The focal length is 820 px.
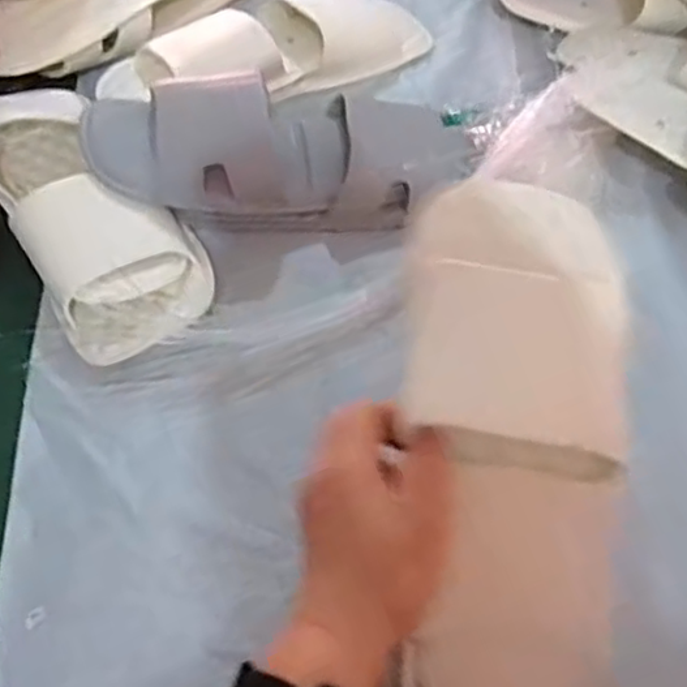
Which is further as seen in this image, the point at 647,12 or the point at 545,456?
the point at 647,12

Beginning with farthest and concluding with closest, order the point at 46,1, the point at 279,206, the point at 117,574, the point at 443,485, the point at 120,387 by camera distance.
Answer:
the point at 46,1, the point at 279,206, the point at 120,387, the point at 117,574, the point at 443,485

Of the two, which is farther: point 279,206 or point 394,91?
point 394,91

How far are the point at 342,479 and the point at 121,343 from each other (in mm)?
231

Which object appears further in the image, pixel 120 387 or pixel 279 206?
pixel 279 206

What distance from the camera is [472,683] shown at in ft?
1.243

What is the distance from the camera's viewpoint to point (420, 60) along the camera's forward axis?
77.9 centimetres

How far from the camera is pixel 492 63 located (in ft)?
2.482

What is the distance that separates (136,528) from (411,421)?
198mm

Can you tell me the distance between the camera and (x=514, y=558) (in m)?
0.379

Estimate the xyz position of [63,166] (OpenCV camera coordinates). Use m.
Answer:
(-0.220, -0.139, 0.642)

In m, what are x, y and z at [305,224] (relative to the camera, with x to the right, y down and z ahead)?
(-0.029, -0.090, 0.623)

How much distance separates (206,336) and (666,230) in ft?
1.166

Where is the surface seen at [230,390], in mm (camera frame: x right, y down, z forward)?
(-73, 30, 534)

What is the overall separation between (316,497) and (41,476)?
0.213 m

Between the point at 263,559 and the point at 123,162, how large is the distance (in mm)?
303

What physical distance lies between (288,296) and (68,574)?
22.9cm

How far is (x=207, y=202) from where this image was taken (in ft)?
1.918

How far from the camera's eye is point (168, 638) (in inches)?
17.69

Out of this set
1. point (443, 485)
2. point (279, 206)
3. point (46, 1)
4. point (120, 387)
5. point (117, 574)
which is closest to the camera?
point (443, 485)

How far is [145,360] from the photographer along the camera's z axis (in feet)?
1.778

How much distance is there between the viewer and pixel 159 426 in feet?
1.706

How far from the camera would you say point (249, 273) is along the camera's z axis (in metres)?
0.593
